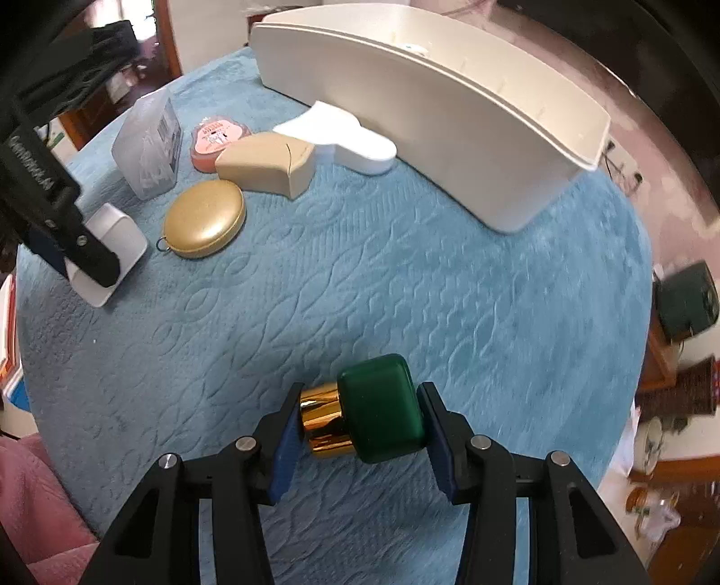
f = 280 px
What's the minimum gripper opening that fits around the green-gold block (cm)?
2.5 centimeters
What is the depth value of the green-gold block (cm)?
8.7 centimeters
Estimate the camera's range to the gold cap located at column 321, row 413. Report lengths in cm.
9.0 centimeters
